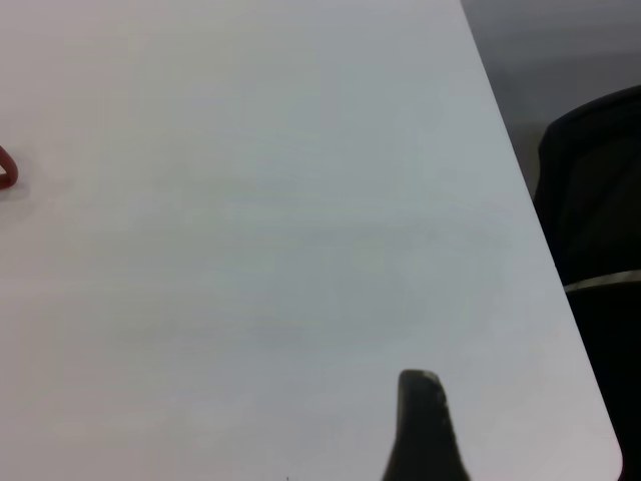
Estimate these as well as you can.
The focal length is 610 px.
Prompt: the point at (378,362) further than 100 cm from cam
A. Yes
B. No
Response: B.

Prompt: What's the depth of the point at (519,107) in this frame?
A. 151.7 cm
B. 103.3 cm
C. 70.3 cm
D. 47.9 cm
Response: B.

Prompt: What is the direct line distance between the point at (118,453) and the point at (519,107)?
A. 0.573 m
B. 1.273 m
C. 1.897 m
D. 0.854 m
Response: D.

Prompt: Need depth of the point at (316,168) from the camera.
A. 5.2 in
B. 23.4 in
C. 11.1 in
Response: B.

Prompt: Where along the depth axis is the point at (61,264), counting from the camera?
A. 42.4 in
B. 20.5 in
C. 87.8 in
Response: B.

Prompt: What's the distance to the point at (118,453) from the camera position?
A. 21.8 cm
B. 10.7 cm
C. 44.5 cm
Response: C.

